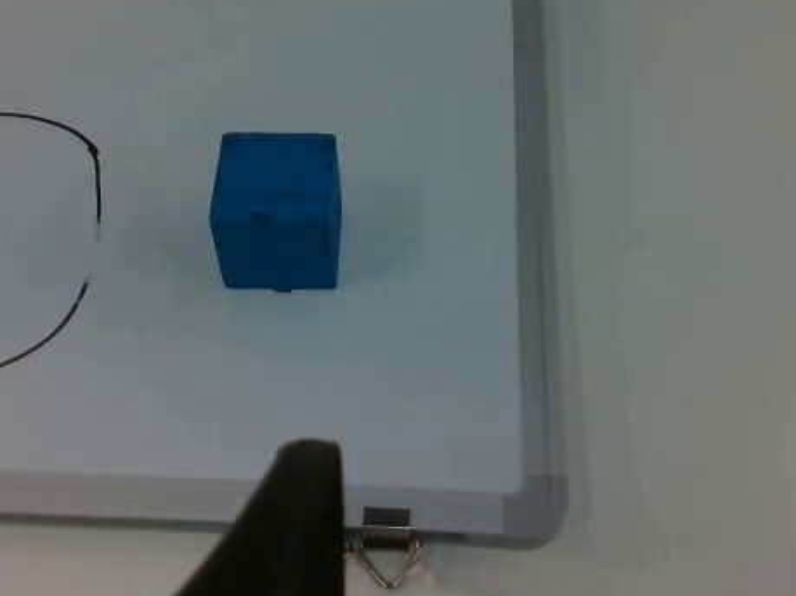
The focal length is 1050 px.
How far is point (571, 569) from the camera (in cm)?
38.6
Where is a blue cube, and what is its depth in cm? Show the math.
Position in the image: (278, 191)
Opposite edges: (275, 134), (275, 288)
Size in the image = 288 - 134 = 154 px
True size: about 6.7 cm
Distance from the camera = focal length * true size / size in the image = 1050 * 6.7 / 154 = 45.7 cm
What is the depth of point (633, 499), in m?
0.402
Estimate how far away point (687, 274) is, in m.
0.469
